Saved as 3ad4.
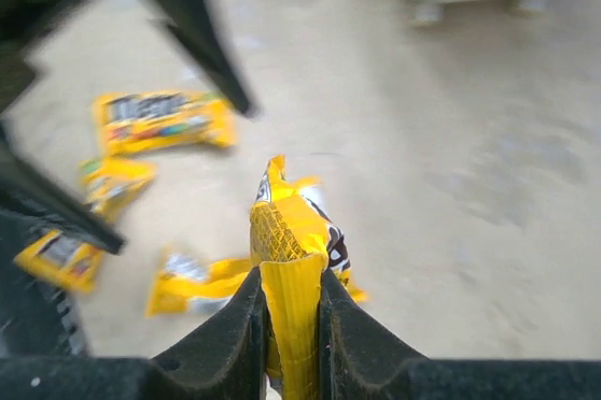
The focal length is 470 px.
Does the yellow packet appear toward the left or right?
Left

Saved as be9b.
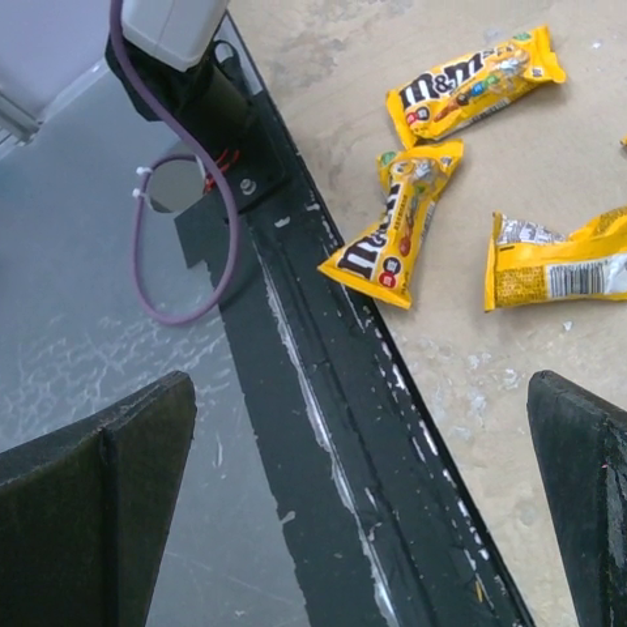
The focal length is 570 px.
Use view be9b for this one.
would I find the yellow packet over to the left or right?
Right

